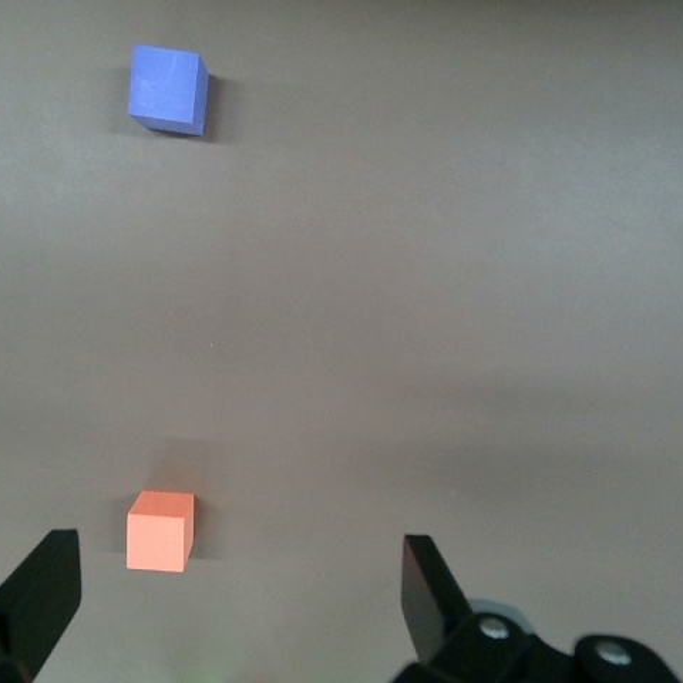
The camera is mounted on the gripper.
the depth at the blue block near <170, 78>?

About 48.8 centimetres.

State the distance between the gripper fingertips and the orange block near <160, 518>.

About 44.1 centimetres.

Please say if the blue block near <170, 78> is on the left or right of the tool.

Left.

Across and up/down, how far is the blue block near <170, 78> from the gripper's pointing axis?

Left by 8.6 centimetres / up by 25.6 centimetres.

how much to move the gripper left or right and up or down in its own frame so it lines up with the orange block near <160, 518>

Left by 11.3 centimetres / down by 16.9 centimetres.

